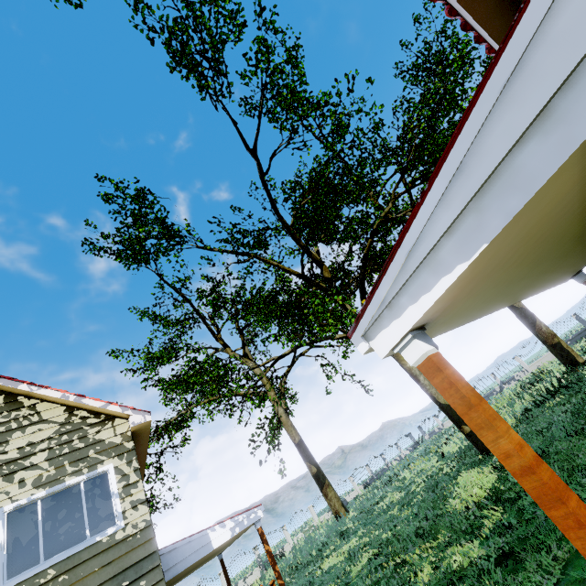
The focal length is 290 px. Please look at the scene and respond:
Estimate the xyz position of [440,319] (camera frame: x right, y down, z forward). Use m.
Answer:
(1.11, 0.20, 2.20)

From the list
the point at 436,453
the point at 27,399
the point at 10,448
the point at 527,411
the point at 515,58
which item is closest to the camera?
the point at 515,58

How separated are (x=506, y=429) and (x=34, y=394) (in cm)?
981

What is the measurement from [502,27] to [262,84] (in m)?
10.8

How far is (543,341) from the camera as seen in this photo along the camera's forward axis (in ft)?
55.4

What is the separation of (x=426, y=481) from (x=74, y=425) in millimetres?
16824

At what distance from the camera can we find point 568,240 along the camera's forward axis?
262 centimetres

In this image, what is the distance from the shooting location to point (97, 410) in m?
7.73

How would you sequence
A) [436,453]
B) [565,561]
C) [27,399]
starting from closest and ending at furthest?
1. [565,561]
2. [27,399]
3. [436,453]

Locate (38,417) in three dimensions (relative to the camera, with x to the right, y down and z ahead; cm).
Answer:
(-628, 307, 724)

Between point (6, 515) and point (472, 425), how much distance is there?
8.84 m

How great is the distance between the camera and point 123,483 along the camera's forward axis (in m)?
6.89

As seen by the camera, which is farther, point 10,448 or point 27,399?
point 27,399

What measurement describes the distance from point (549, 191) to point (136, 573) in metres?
8.85

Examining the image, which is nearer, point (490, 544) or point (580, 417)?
point (490, 544)

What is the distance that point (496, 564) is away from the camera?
5.20 m

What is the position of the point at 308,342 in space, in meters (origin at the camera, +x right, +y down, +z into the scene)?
(0.92, 3.02, 17.75)

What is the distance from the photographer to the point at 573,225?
2.29 metres

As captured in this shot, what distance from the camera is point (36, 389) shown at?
741cm

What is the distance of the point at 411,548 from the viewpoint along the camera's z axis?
26.5 ft

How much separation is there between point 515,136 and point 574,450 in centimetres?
949

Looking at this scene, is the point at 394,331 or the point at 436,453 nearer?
the point at 394,331

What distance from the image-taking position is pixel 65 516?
6.21m
